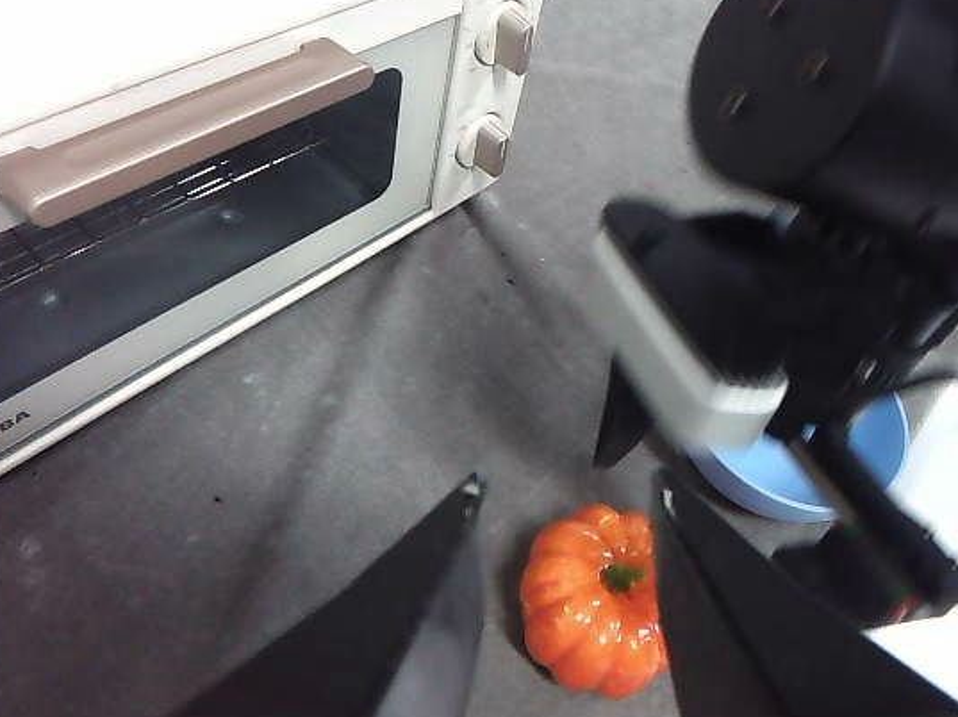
### For alignment with the orange pumpkin @ (587, 594), how much vertical motion in the tool frame does the gripper need? [m] Just the number. Use signs: + is up.
-0.180

### Suppose you drive the end effector forward by 0.1 m. Would you still come up short of the orange pumpkin @ (587, 594)? (Y/N)
Y

### Which side of the fingers is the orange pumpkin @ (587, 594) on, and how far over? [m] Just the number. Use signs: + is left.
-0.006

